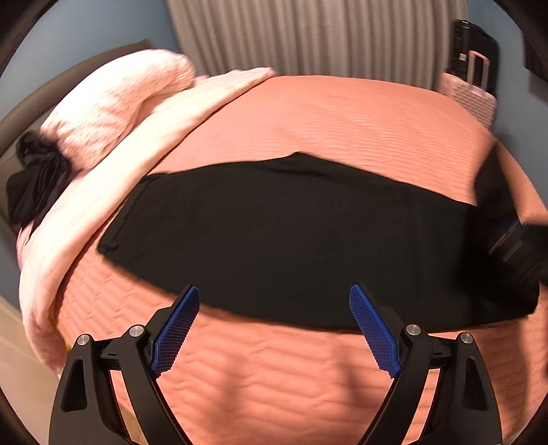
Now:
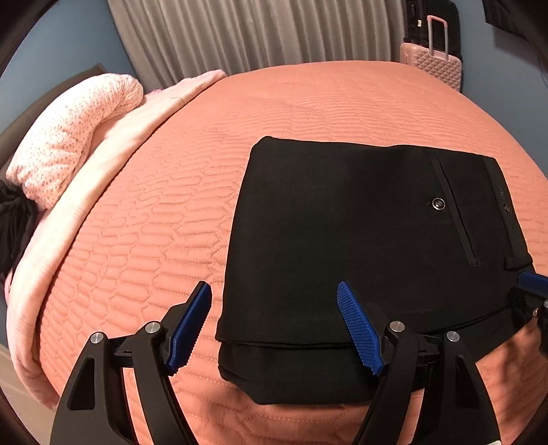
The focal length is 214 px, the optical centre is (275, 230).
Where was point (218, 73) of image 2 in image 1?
[268, 71]
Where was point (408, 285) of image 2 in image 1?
[438, 280]
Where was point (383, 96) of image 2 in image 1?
[425, 127]
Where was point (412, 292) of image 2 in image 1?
[440, 285]
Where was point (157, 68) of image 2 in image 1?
[204, 54]
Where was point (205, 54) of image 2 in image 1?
[255, 50]
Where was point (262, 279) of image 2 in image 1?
[340, 260]
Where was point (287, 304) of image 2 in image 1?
[358, 280]
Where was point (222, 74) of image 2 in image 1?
[272, 72]
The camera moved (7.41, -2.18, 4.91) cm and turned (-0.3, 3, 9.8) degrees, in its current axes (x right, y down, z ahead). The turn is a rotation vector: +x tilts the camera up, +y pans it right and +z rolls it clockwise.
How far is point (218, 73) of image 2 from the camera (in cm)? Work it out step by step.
In image 1: (268, 71)
Lens distortion: too large to triangulate
Depth ~ 92.9 cm
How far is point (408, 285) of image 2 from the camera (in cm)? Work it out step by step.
In image 1: (438, 280)
Lens distortion: too large to triangulate
Depth ~ 14.7 cm
